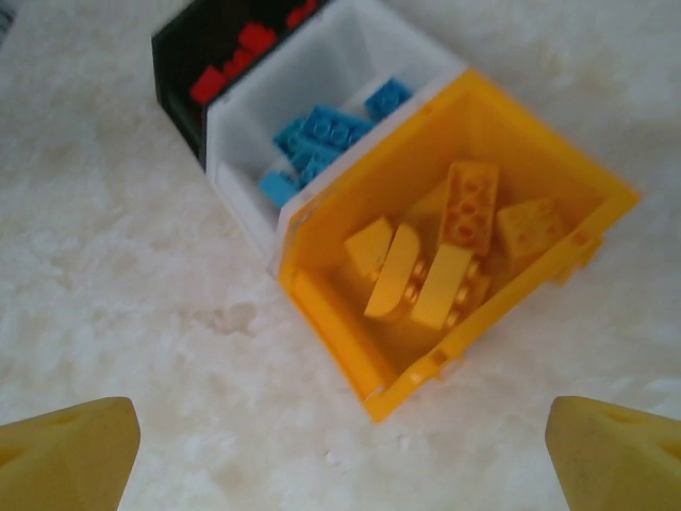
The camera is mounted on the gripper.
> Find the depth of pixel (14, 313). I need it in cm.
approximately 42.4 cm
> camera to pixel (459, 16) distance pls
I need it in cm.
approximately 35.9 cm
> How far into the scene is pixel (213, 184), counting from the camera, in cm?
approximately 34.4 cm
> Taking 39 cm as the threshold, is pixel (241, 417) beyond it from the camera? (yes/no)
no
